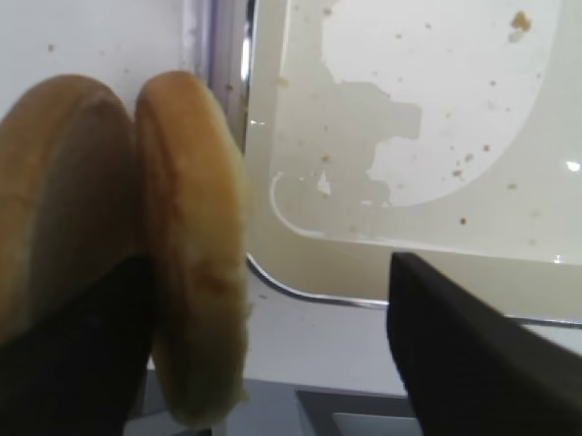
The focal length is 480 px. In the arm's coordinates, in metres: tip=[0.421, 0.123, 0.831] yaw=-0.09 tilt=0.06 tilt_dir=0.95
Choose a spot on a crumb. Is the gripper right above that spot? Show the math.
Crumb: pixel (521, 23)
Spot straight below the gripper: (265, 210)
Error right in the picture ≈ 0.079 m
Error up in the picture ≈ 0.062 m
Picture right, in the arm's axes = (cos(yaw), sin(yaw)) = (cos(-0.09), sin(-0.09)) = (0.996, -0.090)
Picture up, in the arm's axes = (-sin(yaw), cos(yaw)) = (0.090, 0.996)
Move = error right · picture right + error up · picture up = 0.079 · (0.996, -0.090) + 0.062 · (0.090, 0.996) = (0.084, 0.055) m
New position = tip + move = (0.421, 0.123) + (0.084, 0.055) = (0.505, 0.178) m
Length of the move = √(0.084² + 0.055²) = 0.100 m
Lined up (within 0.02 m)? 0.100 ≥ 0.02, so no
